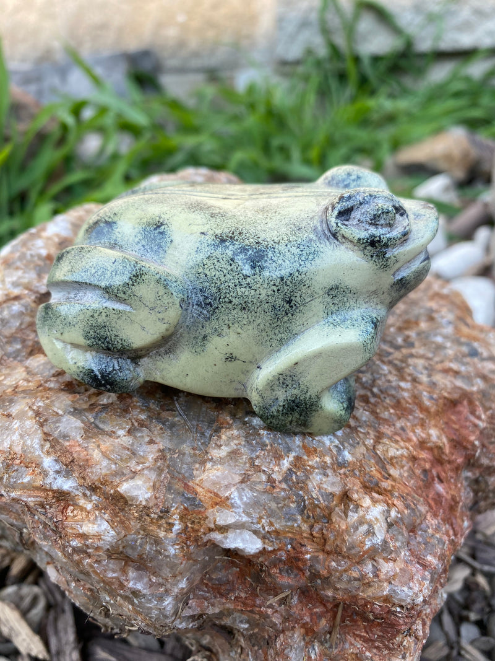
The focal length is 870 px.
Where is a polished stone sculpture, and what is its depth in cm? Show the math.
Position in the image: (238, 292)
Opposite edges: (37, 321), (426, 268)
Span in the image = √((426 − 37)² + (321 − 268)²) = 393 px
Real span ≈ 10.0 cm
Distance = focal length × real span / span in the image = 870 × 10.0 / 393 = 22.1 cm
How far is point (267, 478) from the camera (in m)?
0.22
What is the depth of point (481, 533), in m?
0.30
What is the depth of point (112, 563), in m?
0.22
